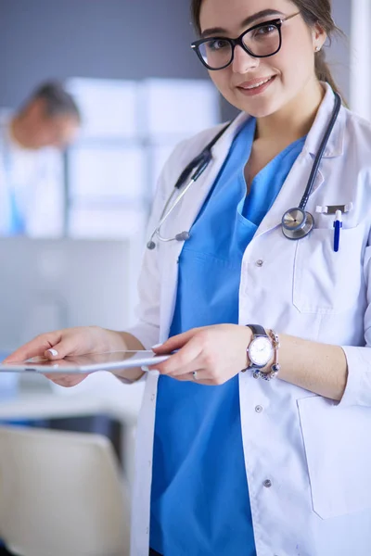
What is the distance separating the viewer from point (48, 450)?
165cm

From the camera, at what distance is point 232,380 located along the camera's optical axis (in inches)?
45.0

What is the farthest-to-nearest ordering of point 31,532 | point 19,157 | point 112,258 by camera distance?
point 19,157
point 112,258
point 31,532

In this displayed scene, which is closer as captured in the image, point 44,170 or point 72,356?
point 72,356

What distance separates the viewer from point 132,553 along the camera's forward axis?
127 centimetres

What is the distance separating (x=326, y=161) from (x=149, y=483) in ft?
2.19

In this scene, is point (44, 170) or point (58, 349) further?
point (44, 170)

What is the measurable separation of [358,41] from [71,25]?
12.4ft

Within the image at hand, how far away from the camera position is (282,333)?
1.08 m

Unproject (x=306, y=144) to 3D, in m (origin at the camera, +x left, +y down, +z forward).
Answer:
(-0.22, -0.24, 1.17)

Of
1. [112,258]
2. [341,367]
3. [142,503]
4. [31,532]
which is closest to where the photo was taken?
[341,367]

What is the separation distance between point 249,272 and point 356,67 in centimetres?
158

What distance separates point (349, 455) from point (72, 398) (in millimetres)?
1463

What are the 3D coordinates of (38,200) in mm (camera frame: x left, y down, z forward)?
(1249, -658, 5605)

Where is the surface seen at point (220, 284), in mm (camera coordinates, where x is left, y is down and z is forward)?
(-62, 11, 1172)

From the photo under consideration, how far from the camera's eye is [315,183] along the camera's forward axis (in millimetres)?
1144

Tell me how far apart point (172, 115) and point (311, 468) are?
5.13m

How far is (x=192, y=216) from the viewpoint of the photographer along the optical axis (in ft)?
4.15

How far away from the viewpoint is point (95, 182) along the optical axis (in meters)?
5.89

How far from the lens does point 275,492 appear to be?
42.3 inches

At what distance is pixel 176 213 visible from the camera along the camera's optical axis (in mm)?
1333

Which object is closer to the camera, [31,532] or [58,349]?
[58,349]

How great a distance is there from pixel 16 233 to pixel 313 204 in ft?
14.9
